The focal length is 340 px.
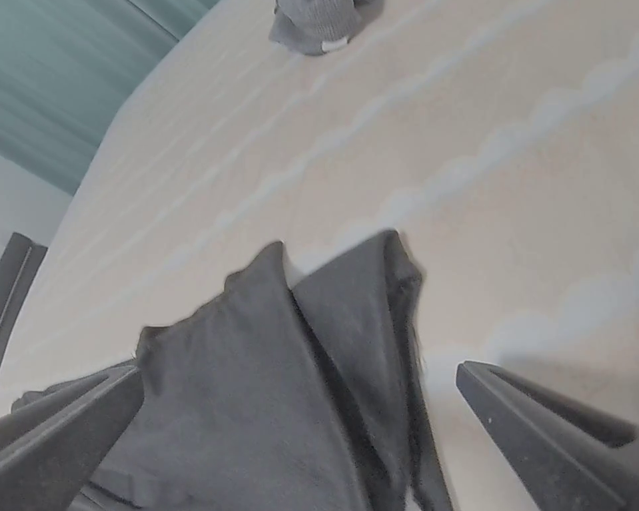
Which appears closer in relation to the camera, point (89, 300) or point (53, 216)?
point (89, 300)

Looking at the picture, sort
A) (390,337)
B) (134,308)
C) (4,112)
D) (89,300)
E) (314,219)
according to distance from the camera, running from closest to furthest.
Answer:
1. (390,337)
2. (314,219)
3. (134,308)
4. (89,300)
5. (4,112)

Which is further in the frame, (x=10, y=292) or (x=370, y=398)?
(x=10, y=292)

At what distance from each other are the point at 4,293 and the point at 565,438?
2.547 meters

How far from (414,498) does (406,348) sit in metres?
0.054

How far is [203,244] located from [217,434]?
14.9 cm

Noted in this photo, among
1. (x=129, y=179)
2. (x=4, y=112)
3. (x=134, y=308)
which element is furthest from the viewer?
(x=4, y=112)

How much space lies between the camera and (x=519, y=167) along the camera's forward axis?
5.18 inches

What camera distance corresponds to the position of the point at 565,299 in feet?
0.347

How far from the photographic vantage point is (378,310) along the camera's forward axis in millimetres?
143

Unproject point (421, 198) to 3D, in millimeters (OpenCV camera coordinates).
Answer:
(49, -26, 160)

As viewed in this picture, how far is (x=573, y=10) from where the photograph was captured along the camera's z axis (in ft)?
0.432

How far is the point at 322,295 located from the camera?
0.538ft

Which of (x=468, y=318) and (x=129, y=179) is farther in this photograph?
(x=129, y=179)

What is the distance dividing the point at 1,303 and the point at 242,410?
2.396m

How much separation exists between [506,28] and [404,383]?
192 millimetres

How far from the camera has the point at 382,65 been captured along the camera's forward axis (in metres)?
0.217

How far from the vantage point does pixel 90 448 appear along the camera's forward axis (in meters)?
0.066

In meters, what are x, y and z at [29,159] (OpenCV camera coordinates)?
(-2.030, -0.605, 1.860)

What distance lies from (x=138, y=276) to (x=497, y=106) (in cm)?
33.8

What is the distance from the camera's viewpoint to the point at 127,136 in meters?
0.733

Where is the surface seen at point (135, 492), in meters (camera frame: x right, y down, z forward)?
(-0.116, 0.161, 0.190)

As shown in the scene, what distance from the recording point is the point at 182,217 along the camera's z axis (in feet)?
1.038
